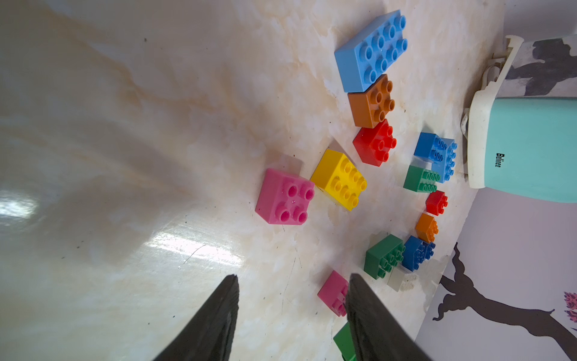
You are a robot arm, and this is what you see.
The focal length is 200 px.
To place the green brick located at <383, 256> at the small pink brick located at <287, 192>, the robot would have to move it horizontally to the left in the image.
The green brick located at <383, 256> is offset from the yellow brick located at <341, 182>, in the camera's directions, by 3 inches right, 4 inches down and 4 inches forward.
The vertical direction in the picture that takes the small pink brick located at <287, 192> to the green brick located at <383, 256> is down.
